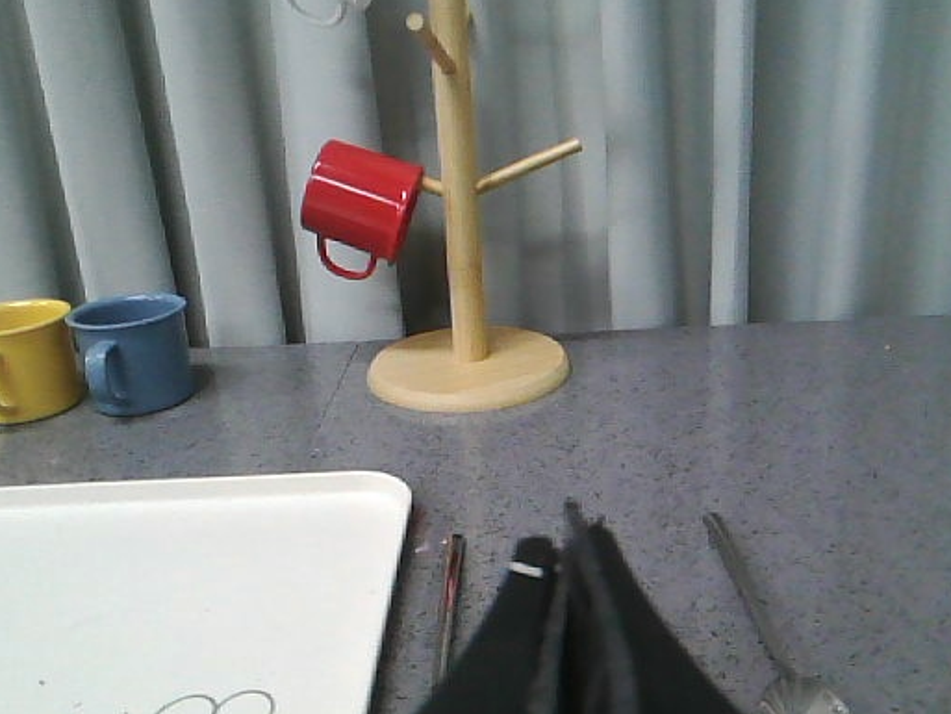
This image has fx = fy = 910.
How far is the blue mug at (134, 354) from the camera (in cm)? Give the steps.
Actual span: about 6.8 cm
Edge pixels: (82, 359), (187, 349)
Span in pixels = sqrt((187 - 82)^2 + (359 - 349)^2) = 105 px
Depth = focal length * actual span / span in pixels = 910 * 6.8 / 105 = 58.9 cm
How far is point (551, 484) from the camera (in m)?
0.520
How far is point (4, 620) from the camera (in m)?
0.416
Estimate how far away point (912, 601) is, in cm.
41.0
